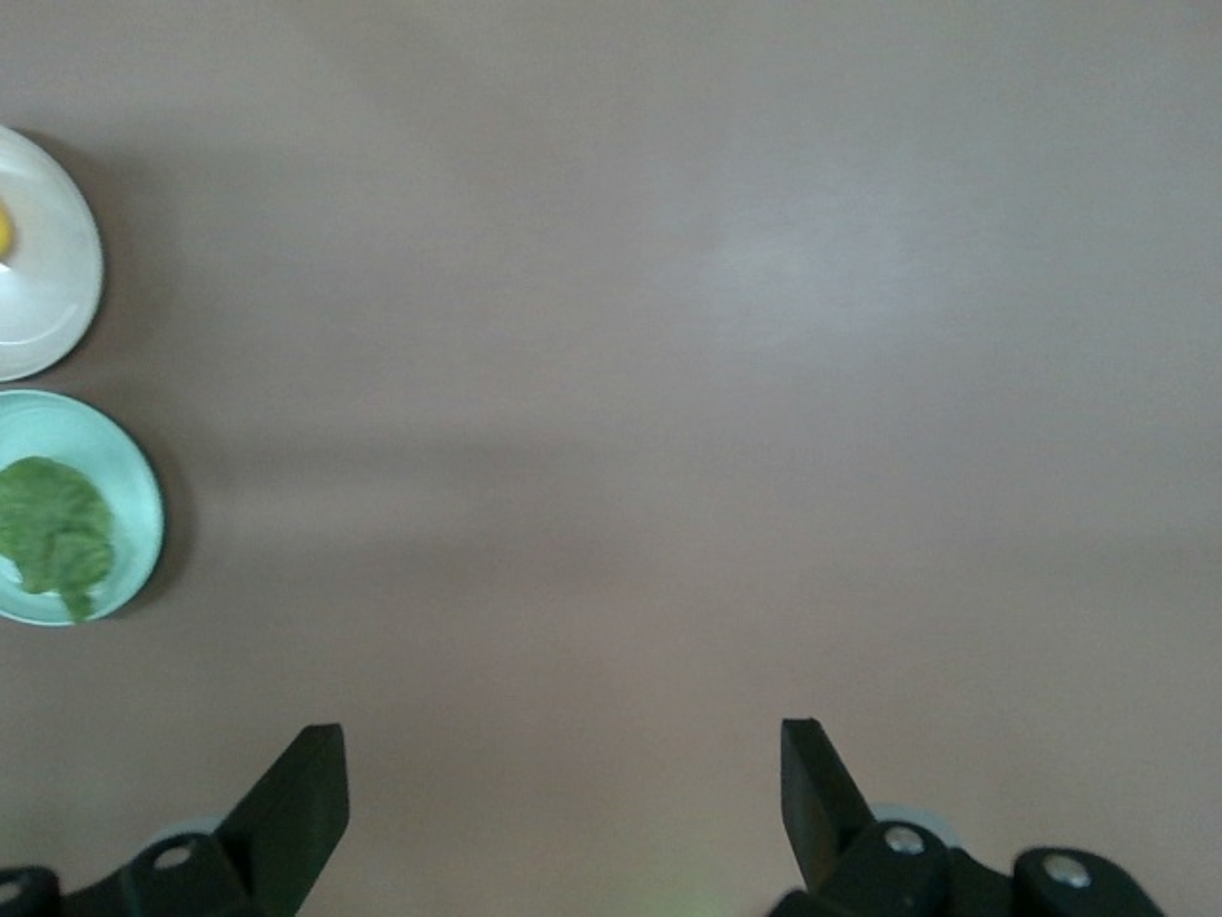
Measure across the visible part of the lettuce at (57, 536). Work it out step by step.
Physical span ≈ 10.9 cm
Opposite edges: (57, 463), (57, 593)
Apparent span = 593 − 463 = 130 px
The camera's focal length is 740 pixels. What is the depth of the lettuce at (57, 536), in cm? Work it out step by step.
Distance = focal length × physical span / apparent span = 740 × 10.9 / 130 = 62.0 cm
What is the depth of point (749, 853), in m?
0.662
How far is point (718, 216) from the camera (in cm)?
57.0
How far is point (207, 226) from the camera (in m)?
0.577
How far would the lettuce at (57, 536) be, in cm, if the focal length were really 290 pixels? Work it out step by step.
Distance = focal length × physical span / apparent span = 290 × 10.9 / 130 = 24.3 cm
